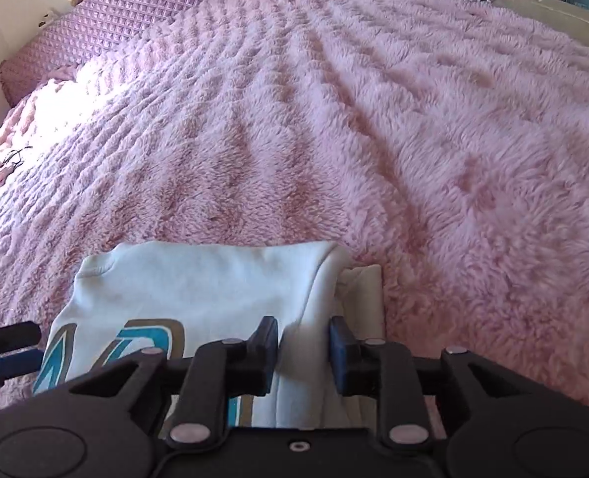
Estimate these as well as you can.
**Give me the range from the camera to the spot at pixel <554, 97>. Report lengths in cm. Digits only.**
22.3

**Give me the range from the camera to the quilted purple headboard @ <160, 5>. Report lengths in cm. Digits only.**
140.2

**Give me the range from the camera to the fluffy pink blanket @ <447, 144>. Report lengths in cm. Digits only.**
23.7

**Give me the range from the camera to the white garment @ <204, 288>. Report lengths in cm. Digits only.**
19.6

